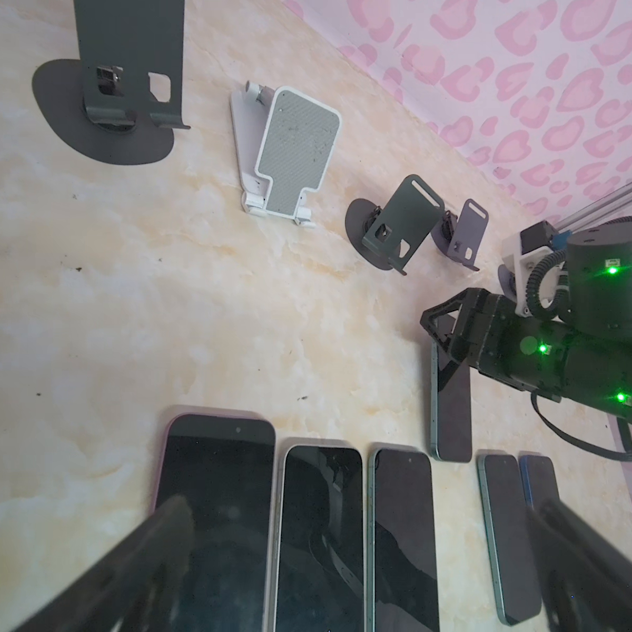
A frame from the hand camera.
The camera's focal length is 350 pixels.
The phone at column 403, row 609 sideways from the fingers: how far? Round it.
4 centimetres right, more or less.
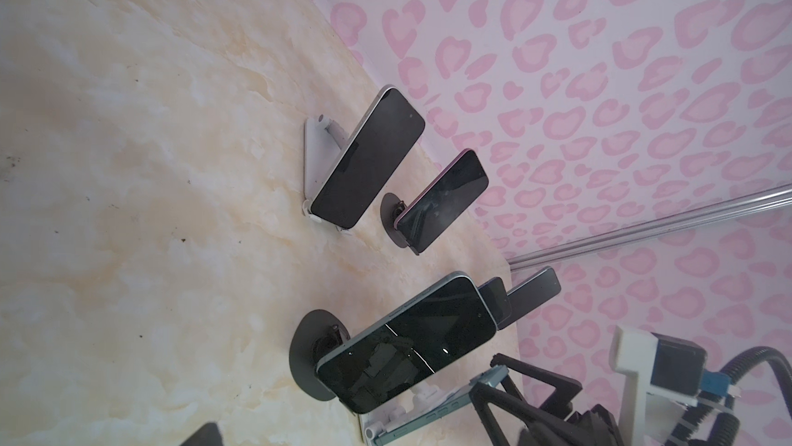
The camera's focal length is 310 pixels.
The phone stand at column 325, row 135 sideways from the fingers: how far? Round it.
5 centimetres left, more or less.
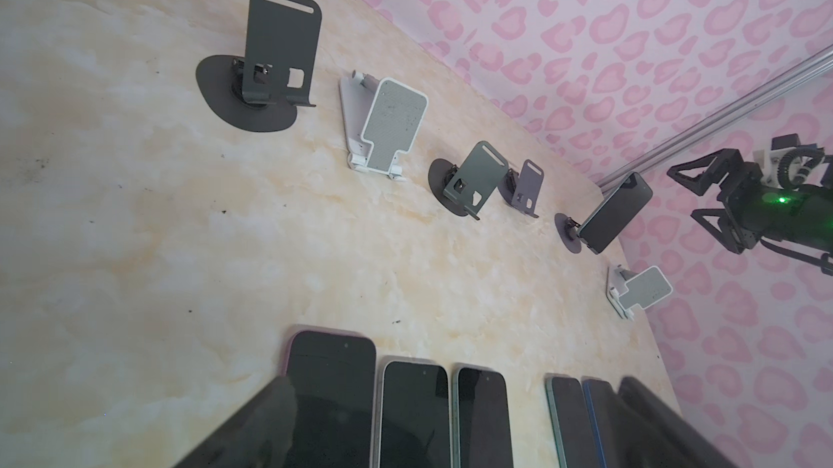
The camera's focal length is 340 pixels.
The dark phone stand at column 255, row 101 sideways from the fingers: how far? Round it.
16 centimetres left, more or less.
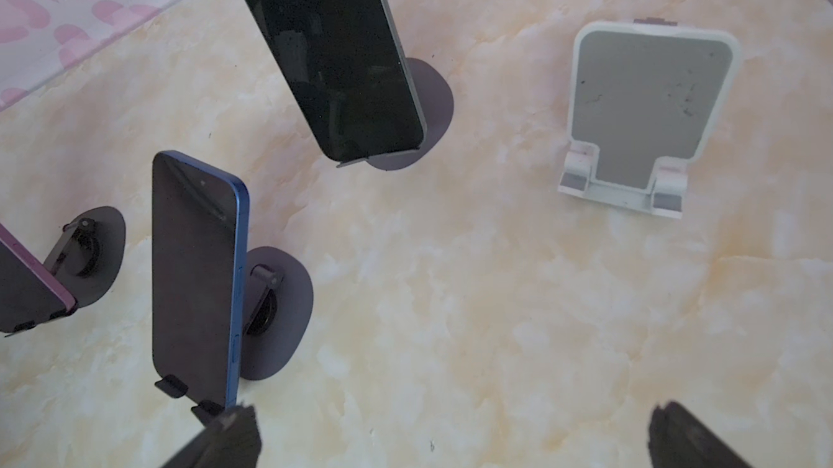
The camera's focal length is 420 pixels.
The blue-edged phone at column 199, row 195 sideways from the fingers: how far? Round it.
14 centimetres left, more or less.
